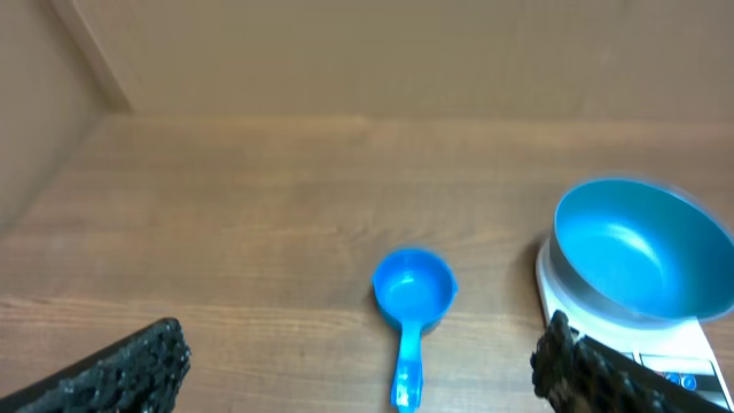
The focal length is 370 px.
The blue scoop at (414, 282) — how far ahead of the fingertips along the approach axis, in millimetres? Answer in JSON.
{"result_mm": 291}

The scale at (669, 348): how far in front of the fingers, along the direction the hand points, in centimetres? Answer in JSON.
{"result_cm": 20.4}

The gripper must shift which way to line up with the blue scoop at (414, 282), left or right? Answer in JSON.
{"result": "right"}

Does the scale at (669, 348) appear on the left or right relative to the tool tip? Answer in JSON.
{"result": "right"}

